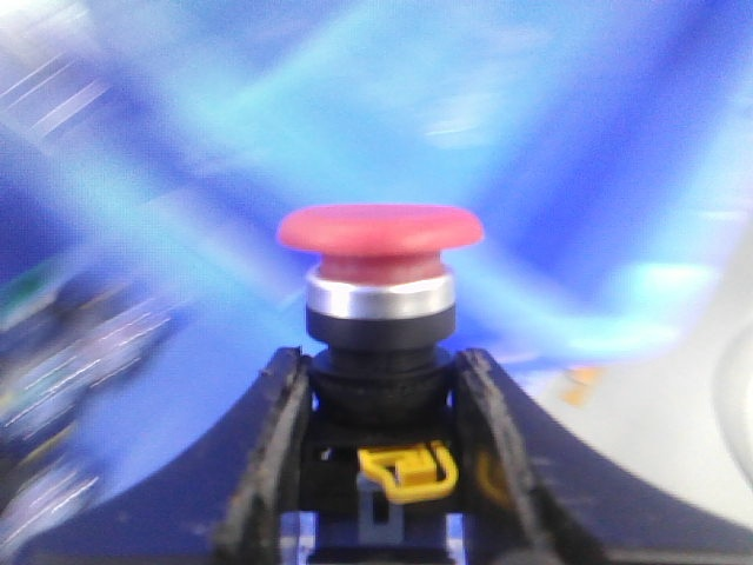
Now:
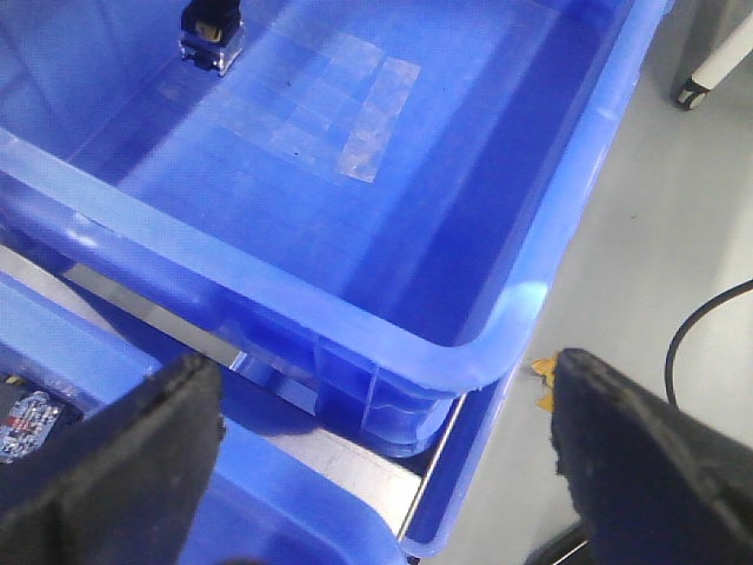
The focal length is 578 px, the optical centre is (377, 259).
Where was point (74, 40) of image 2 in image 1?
out of view
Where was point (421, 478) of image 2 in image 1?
hidden
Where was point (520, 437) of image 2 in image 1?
hidden
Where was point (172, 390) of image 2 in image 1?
on the gripper
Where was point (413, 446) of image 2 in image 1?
hidden
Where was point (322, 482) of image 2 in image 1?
hidden
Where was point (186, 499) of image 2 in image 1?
on the gripper
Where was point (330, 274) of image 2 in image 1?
hidden
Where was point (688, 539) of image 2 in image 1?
on the gripper
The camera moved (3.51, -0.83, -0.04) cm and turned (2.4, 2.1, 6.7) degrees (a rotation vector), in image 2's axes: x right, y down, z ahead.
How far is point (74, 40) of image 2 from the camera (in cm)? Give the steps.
Match in image 1: out of view, so can't triangulate
Depth by eye ≈ 36.3 cm
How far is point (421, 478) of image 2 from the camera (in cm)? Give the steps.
Match in image 1: hidden, so can't triangulate
Depth by eye ≈ 31.6 cm
